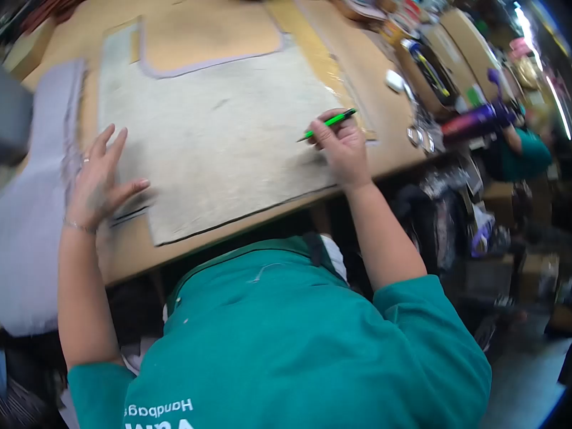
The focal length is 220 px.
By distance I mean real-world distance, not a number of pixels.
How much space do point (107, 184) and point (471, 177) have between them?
128.4 centimetres

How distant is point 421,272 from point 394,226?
0.090 m

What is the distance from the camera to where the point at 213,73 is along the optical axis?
11.76 inches

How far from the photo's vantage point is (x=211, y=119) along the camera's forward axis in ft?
0.973

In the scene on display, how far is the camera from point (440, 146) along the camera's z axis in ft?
1.404

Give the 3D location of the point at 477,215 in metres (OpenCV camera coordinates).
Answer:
(0.798, -0.001, 0.652)

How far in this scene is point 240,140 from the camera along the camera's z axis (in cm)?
30.5

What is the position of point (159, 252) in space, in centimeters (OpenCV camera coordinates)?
(-17.3, 5.2, 26.4)

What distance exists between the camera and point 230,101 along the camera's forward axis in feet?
1.002

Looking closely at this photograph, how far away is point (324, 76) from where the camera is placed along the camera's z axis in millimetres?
352

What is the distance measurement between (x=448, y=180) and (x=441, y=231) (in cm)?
15.0

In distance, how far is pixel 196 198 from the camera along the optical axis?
28.3cm

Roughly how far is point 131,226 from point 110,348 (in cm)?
17.7

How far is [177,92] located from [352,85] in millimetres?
323

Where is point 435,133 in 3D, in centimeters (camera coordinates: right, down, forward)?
(36.9, -19.9, 42.3)

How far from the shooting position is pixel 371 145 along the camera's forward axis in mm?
365

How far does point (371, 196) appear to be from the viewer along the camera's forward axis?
10.70 inches

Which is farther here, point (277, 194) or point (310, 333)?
point (277, 194)

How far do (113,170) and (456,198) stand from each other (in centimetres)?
83.8
